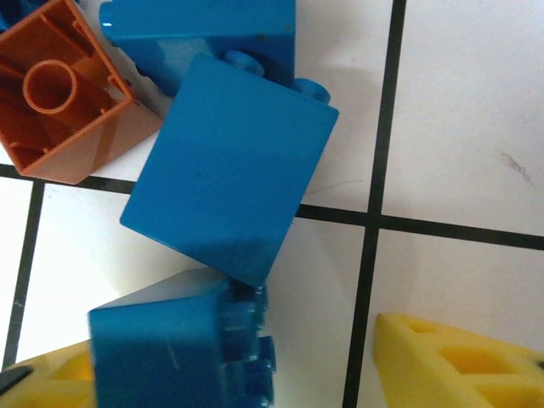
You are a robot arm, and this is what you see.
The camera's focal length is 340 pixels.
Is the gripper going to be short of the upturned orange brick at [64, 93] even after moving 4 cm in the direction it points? no
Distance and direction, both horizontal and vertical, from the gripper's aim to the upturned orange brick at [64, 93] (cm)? left: 5.5 cm, up: 6.0 cm
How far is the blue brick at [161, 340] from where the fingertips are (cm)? 5.0 cm
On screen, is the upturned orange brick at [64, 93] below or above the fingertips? above
